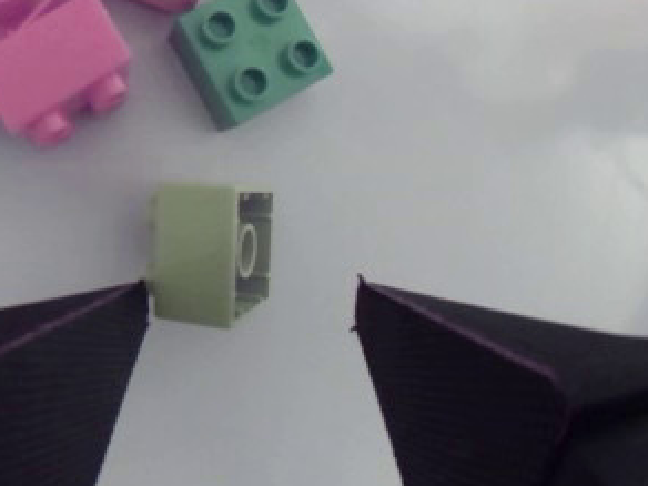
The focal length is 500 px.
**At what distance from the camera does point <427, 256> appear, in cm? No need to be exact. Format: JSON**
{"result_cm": 17}

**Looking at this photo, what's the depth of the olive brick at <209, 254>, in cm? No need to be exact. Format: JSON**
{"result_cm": 11}

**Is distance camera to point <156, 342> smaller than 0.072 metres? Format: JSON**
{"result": false}

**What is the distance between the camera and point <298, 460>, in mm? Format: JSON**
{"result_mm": 162}

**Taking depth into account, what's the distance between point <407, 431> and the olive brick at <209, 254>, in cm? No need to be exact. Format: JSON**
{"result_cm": 6}

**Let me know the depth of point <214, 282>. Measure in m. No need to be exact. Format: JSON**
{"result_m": 0.11}

